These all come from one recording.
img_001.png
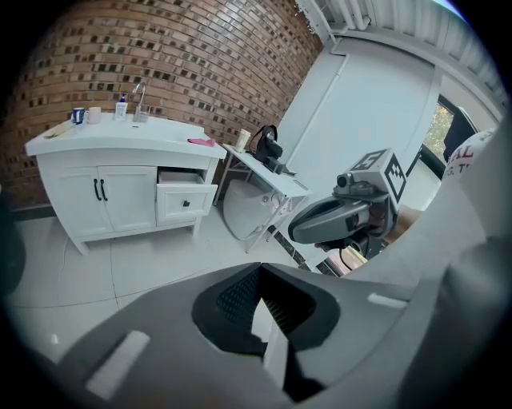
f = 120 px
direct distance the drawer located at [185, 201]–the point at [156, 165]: 25 cm
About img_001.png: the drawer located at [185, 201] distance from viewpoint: 55 cm
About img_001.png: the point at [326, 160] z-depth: 112 cm
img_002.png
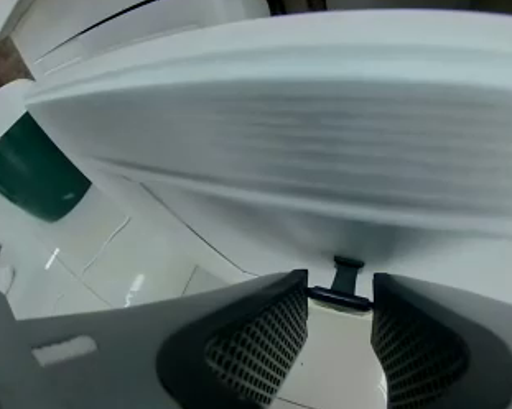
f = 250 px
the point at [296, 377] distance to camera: 52 cm
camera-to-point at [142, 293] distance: 82 cm
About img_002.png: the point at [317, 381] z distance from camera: 49 cm
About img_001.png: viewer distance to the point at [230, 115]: 103 cm
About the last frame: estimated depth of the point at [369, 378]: 45 cm
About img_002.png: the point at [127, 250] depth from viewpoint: 95 cm
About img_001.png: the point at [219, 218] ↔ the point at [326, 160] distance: 132 cm
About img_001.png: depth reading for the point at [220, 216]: 135 cm
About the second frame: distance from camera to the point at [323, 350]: 52 cm
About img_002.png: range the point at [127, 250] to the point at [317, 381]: 77 cm
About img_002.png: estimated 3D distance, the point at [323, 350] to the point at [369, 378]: 12 cm
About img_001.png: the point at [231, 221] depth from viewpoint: 121 cm
